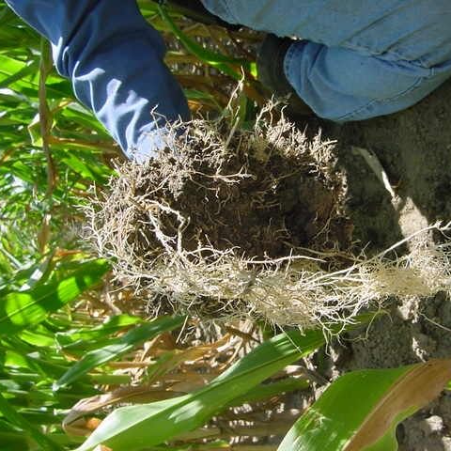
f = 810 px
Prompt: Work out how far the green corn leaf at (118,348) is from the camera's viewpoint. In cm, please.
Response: It's roughly 108.3 cm from the lens.

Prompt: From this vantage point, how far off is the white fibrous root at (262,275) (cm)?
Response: Estimated at 83.9 cm.

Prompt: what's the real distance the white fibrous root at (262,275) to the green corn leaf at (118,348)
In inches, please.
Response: Just about 13.2 in.

